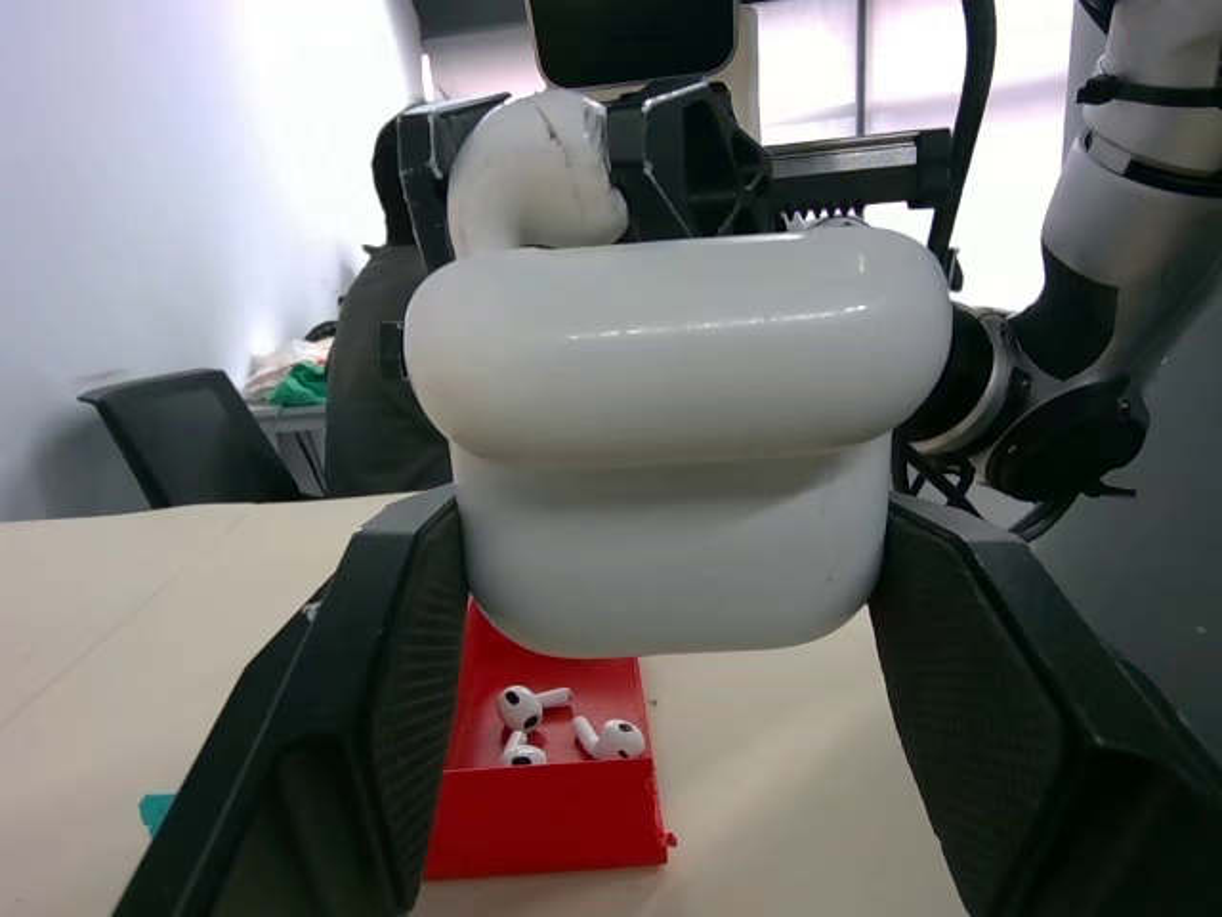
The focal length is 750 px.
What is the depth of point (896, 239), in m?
0.08
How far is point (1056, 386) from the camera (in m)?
0.28
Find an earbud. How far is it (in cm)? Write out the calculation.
Position in the image: (621, 740)
Edges: (577, 738), (644, 738)
Apparent size = 644 - 577 = 67 px
Physical size ~ 2.6 cm
Distance = focal length * physical size / apparent size = 750 * 2.6 / 67 = 29.1 cm
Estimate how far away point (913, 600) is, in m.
0.08
